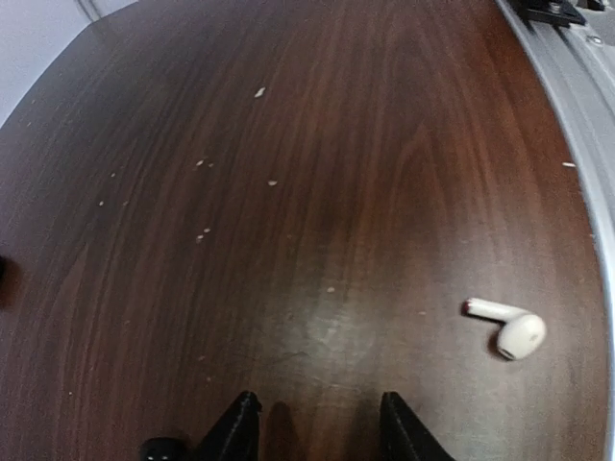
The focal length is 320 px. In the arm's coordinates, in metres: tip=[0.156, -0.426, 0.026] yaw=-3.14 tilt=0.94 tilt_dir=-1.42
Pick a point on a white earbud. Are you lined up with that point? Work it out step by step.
White earbud: pixel (522, 335)
Going straight down, the gripper lands at: (326, 407)
Offset right in the picture ≈ 0.071 m
Offset up in the picture ≈ 0.018 m
Picture right, in the arm's axes = (cos(yaw), sin(yaw)) = (cos(-3.14), sin(-3.14)) = (-1.000, -0.002)
Picture up, in the arm's axes = (-sin(yaw), cos(yaw)) = (0.002, -1.000)
Move = offset right × picture right + offset up × picture up = 0.071 × (-1.000, -0.002) + 0.018 × (0.002, -1.000) = (-0.071, -0.018) m
New position = tip + move = (0.156, -0.426) + (-0.071, -0.018) = (0.085, -0.444) m
Length of the move = √((-0.071)² + (-0.018)²) = 0.073 m
Lined up (within 0.02 m)? 0.073 ≥ 0.02, so no
